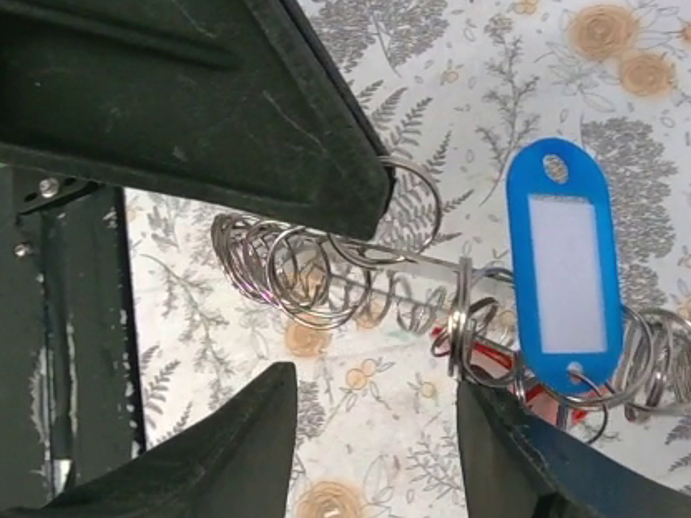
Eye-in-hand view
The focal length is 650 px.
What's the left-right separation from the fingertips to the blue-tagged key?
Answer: 3.7 cm right.
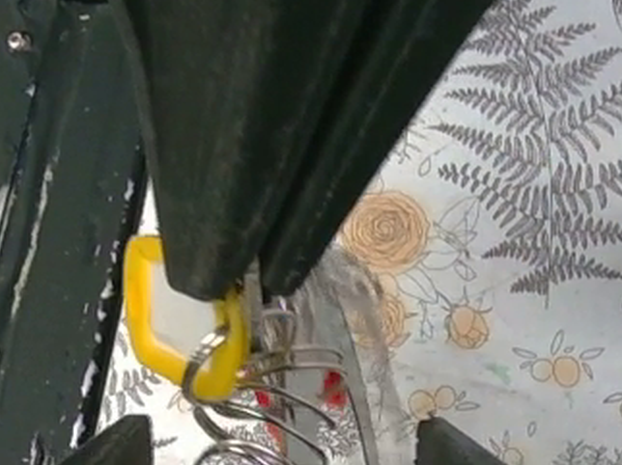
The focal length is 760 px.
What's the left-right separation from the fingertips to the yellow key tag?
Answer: 1.6 cm left.
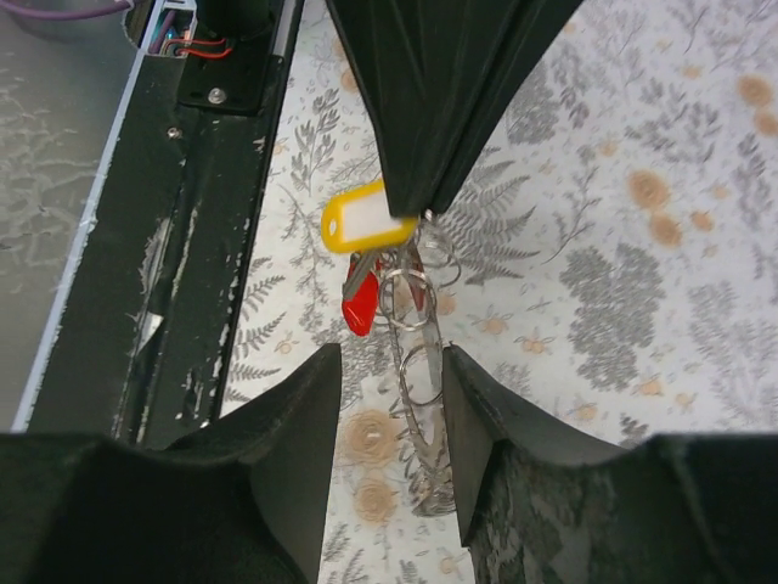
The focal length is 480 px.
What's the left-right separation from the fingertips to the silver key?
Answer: 0.9 cm left.
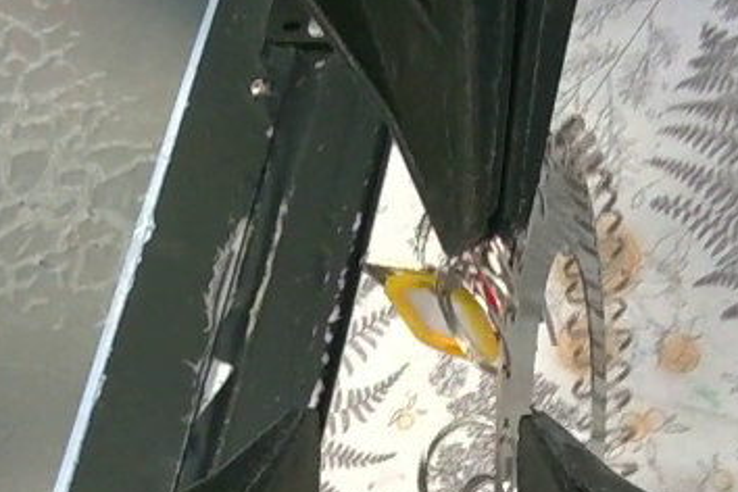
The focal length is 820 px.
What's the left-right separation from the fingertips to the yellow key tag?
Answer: 1.0 cm right.
